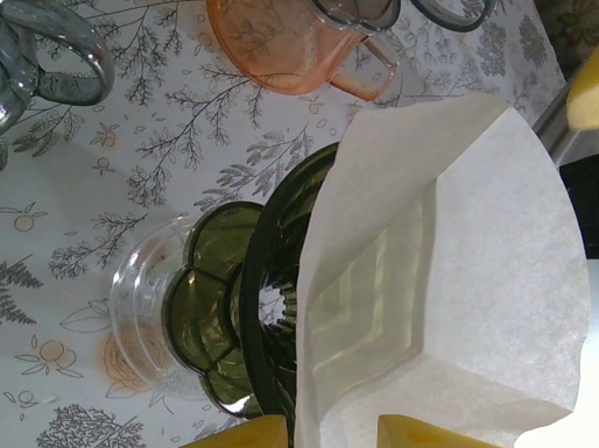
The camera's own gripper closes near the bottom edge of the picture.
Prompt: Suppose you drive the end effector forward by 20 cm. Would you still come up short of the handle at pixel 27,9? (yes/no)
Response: No.

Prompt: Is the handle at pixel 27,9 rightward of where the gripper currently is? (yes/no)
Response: No.

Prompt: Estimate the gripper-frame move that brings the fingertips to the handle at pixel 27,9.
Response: Left: 11.1 cm, then up: 8.6 cm, then forward: 11.8 cm.

